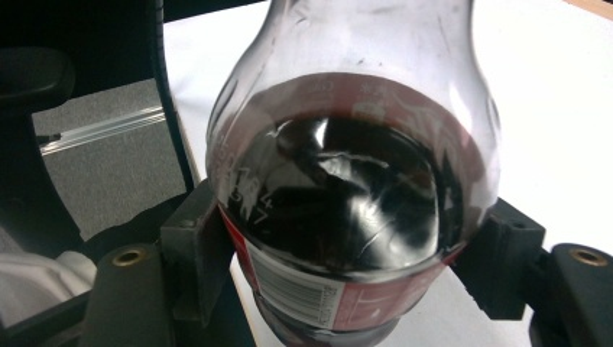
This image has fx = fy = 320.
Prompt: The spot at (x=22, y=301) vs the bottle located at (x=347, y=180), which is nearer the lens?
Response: bottle located at (x=347, y=180)

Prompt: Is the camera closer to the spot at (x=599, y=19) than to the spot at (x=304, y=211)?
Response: Nope

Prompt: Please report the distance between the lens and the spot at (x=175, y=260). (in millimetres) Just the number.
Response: 70

